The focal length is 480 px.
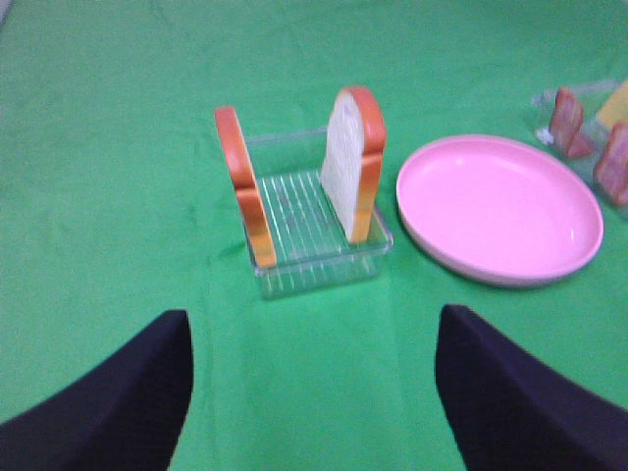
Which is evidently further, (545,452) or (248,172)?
(248,172)

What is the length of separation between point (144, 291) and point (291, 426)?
188mm

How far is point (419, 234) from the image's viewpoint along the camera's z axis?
1.591ft

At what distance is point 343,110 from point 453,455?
31.2 centimetres

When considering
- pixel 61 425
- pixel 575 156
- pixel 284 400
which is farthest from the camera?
pixel 575 156

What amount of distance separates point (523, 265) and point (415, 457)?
22.5 centimetres

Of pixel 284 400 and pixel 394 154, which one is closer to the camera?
pixel 284 400

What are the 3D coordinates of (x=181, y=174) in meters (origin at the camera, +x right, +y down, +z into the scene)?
(-0.157, -0.048, 0.581)

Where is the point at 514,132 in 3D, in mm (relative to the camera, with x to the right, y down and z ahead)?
(274, -110, 660)

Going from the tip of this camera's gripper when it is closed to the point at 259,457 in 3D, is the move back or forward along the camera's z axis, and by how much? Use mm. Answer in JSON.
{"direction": "forward", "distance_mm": 233}

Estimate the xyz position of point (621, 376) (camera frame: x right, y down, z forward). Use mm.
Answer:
(259, 136, 409)

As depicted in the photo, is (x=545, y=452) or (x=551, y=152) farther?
(x=551, y=152)

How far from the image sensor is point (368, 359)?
412 millimetres

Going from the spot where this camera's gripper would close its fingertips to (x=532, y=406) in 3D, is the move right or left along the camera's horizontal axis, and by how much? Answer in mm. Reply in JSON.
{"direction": "right", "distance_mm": 34}

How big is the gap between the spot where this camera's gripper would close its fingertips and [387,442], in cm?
28.6

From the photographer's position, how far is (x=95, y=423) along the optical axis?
0.07 meters

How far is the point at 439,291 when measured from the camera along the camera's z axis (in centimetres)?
46.5

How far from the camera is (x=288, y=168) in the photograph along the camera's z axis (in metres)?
0.59

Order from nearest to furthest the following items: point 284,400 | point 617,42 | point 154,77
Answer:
1. point 284,400
2. point 154,77
3. point 617,42

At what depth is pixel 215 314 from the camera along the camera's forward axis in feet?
1.45

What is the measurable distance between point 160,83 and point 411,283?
0.49 meters

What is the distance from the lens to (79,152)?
60.6cm

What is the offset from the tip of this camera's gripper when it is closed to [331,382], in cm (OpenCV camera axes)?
(1.6, 10.5, 27.6)

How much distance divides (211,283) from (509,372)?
1.325 feet

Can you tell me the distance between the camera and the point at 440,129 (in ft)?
2.18

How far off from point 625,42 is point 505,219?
1.874 feet

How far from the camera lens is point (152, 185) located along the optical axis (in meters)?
0.57
